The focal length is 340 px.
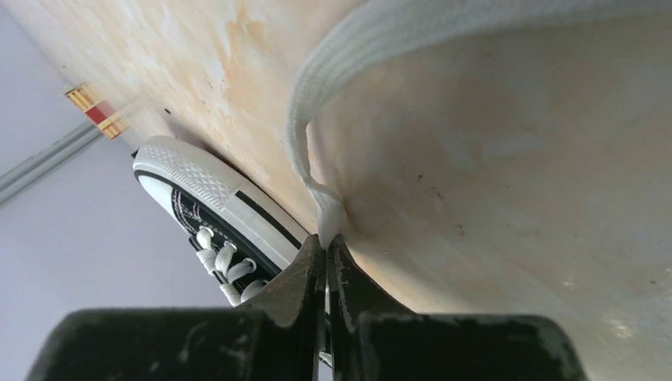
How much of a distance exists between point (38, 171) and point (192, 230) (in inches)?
26.79

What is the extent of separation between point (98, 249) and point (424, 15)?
2.598ft

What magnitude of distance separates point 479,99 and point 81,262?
0.804m

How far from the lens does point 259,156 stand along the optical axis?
0.143 meters

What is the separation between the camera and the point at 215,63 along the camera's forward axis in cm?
10.4

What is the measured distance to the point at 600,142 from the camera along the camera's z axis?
4.1 cm

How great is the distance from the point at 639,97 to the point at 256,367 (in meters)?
0.049

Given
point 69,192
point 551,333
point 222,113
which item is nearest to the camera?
point 551,333

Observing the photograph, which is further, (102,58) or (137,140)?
(137,140)

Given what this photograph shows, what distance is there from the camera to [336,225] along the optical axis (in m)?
0.124

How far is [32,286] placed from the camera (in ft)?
2.047

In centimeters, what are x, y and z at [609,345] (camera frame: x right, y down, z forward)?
(5.7, 3.2, 7.0)

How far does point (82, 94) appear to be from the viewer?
0.547 m

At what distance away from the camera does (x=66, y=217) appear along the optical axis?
2.187 ft

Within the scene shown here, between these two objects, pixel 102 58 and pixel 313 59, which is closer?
pixel 313 59

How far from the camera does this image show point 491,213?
0.216 ft

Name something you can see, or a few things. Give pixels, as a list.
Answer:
- flat white lace (305, 143)

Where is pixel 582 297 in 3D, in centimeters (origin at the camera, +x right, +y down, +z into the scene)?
(4.7, 2.0, 6.5)
